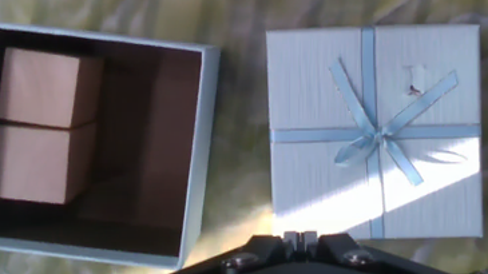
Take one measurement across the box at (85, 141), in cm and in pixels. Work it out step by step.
True span ≈ 15.2 cm
Opposite edges: (73, 257), (97, 34)
Apparent span = √((97 - 73)² + (257 - 34)²) = 224 px
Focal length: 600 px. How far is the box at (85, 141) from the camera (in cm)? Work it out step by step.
Depth = focal length · true span / apparent span = 600 · 15.2 / 224 = 40.7 cm
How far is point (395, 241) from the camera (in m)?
0.445
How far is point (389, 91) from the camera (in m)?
0.403
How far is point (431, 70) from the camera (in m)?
0.402
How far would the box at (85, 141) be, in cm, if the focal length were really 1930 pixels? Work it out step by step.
Depth = focal length · true span / apparent span = 1930 · 15.2 / 224 = 131.0 cm
